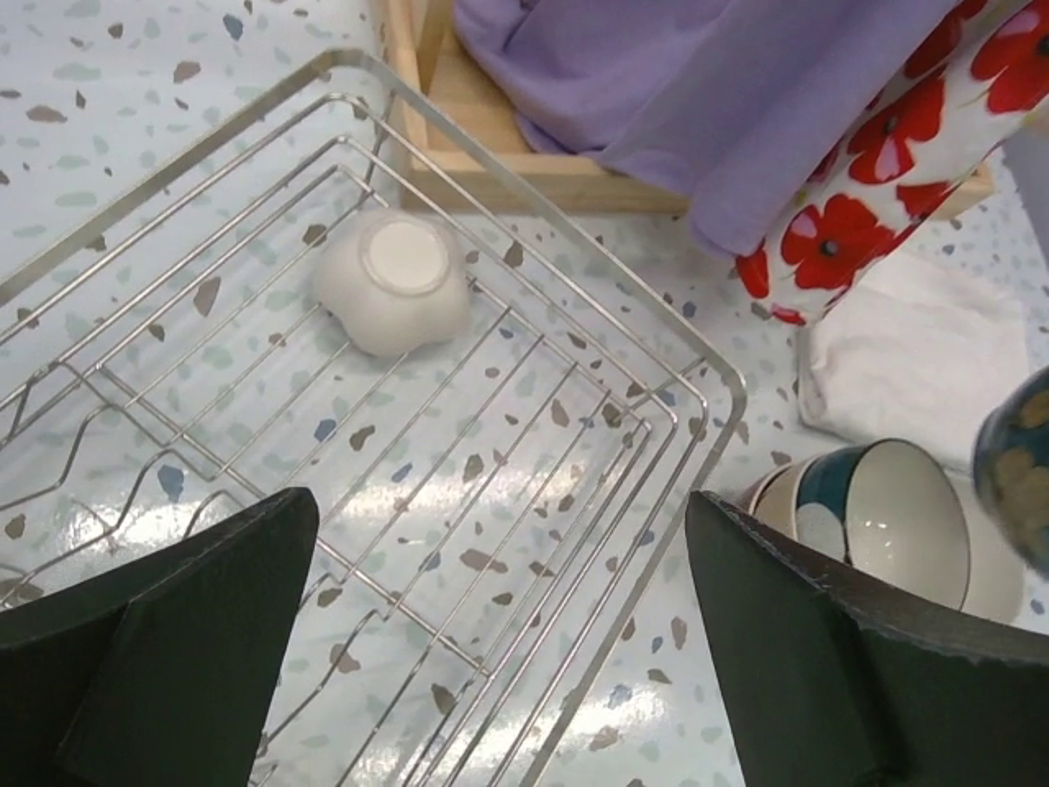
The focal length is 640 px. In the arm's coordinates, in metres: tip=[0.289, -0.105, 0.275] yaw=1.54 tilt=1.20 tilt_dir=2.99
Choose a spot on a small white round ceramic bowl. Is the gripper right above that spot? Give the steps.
Small white round ceramic bowl: pixel (390, 274)
Spot straight below the gripper: (383, 577)
Gap right in the picture ≈ -0.016 m
Gap up in the picture ≈ 0.164 m
Picture right, in the arm's axes = (cos(yaw), sin(yaw)) = (cos(1.54), sin(1.54)) = (0.031, 1.000)
Picture up, in the arm's axes = (-sin(yaw), cos(yaw)) = (-1.000, 0.031)
Move = gap right * picture right + gap up * picture up = -0.016 * (0.031, 1.000) + 0.164 * (-1.000, 0.031) = (-0.164, -0.011) m
Target = tip + move = (0.289, -0.105) + (-0.164, -0.011) = (0.125, -0.116) m
Length of the move = sqrt((-0.164)^2 + (-0.011)^2) = 0.164 m
Lined up (within 0.02 m)? 0.164 >= 0.02, so no
